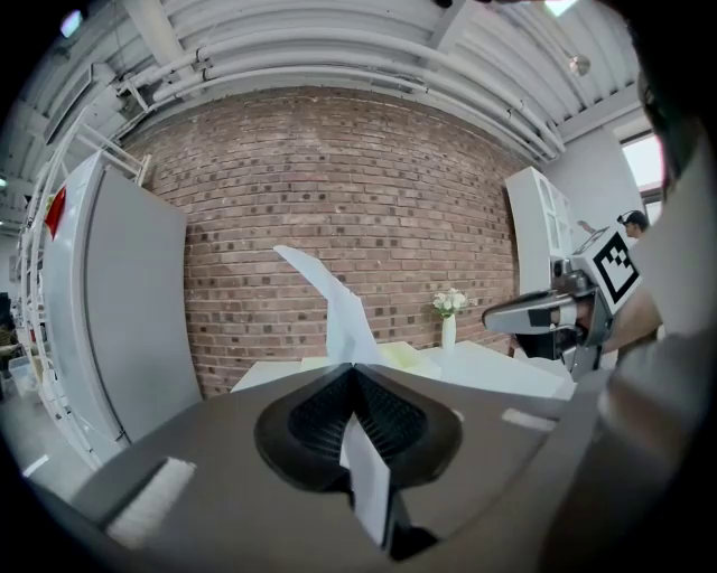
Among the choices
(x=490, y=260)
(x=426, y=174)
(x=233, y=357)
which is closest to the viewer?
(x=233, y=357)

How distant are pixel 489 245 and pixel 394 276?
0.78m

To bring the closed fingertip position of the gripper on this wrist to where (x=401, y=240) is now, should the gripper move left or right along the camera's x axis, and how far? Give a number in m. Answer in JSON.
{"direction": "right", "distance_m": 0.230}

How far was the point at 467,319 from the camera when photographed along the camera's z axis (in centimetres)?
96.4

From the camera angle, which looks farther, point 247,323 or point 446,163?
point 446,163

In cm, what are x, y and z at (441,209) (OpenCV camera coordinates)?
(51.9, -45.5, 92.4)

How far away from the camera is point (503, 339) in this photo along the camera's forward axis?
1.05 metres

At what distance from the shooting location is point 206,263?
2.250 feet

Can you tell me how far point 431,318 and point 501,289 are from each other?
670mm

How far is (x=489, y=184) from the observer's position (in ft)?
3.36

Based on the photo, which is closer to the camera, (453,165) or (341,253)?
(341,253)

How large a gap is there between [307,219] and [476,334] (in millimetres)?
1259

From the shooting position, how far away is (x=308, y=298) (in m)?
0.79

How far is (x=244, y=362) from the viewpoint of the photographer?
2.372 feet

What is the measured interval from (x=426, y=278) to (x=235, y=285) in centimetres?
99.2

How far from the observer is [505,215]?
1.05m

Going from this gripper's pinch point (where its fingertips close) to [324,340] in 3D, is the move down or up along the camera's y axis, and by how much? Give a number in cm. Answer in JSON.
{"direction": "down", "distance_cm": 22.9}

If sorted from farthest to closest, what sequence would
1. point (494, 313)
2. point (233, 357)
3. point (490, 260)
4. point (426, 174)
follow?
point (490, 260) > point (426, 174) > point (233, 357) > point (494, 313)

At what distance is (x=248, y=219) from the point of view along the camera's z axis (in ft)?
2.38

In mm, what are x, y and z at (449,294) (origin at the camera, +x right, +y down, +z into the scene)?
(482, 58, 814)

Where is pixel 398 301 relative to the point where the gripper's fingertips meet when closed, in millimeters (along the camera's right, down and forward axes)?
(208, 41, 760)

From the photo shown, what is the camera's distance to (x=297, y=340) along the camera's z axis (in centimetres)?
77.6

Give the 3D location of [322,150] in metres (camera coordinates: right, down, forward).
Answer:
(-0.195, -0.745, 0.787)

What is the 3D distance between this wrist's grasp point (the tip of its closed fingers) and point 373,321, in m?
0.75

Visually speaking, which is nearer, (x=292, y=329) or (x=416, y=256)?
(x=292, y=329)

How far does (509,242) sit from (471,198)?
0.49 m

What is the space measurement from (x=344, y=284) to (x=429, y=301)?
48.8 centimetres
